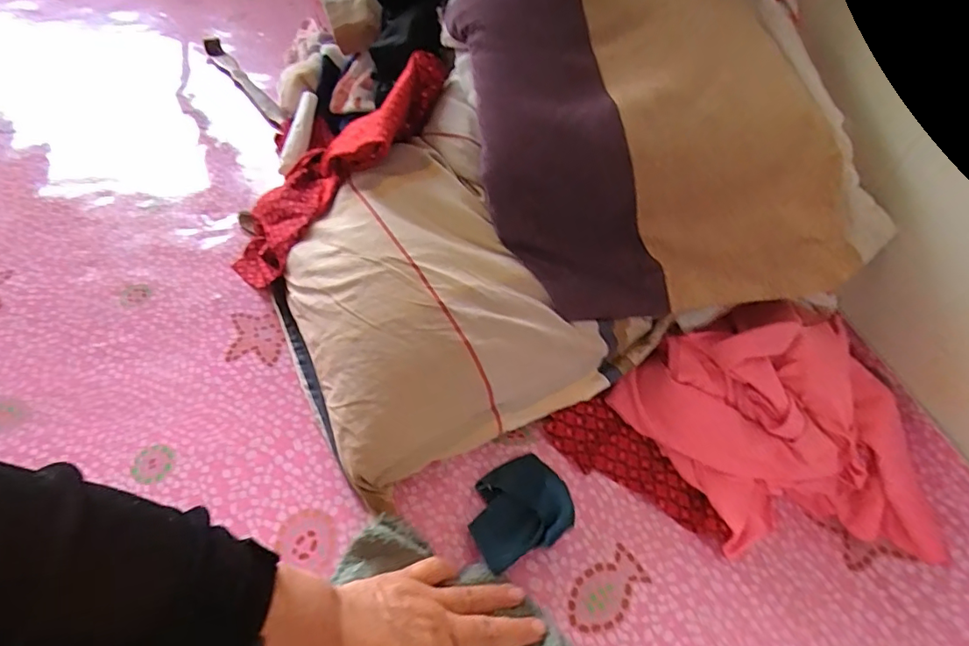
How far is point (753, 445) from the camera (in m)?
0.386
